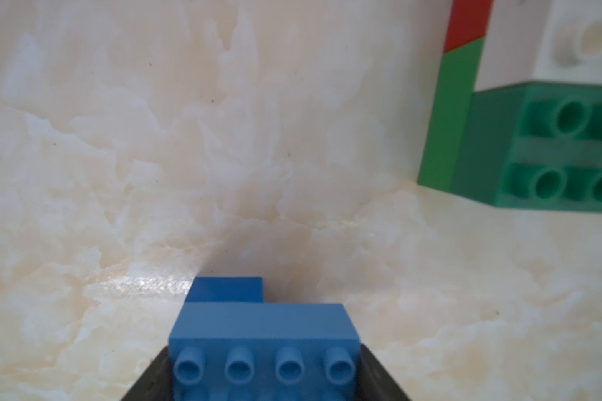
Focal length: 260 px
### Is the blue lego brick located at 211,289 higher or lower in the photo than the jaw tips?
In the photo, the blue lego brick located at 211,289 appears higher than the jaw tips.

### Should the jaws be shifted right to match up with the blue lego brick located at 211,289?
no

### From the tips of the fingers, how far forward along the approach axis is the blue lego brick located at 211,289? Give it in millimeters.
22 mm along the approach axis.

